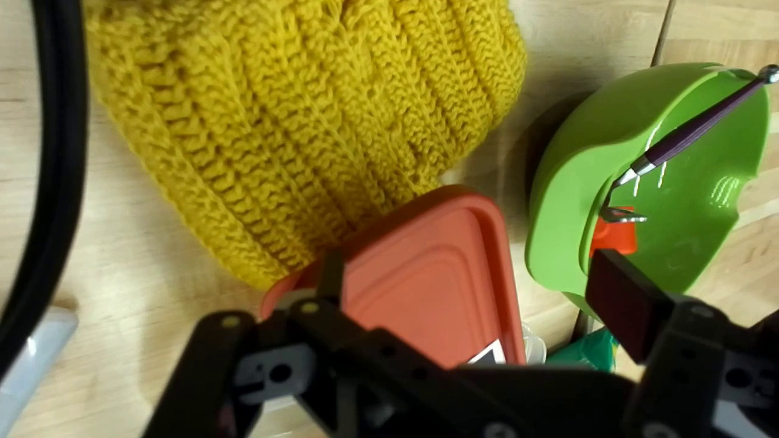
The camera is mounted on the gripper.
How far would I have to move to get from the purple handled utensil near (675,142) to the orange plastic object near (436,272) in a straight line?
217 millimetres.
